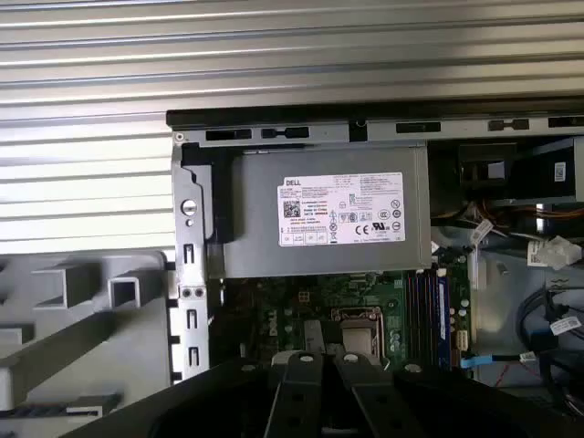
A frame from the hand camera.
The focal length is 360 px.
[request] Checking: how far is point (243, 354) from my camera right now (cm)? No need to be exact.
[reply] 22
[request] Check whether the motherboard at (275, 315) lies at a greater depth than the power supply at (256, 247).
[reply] Yes
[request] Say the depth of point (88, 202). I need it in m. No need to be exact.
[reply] 0.38
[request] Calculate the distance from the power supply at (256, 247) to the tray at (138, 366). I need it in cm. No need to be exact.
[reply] 25
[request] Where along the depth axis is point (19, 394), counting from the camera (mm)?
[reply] 246
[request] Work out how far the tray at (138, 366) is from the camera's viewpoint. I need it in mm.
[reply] 377
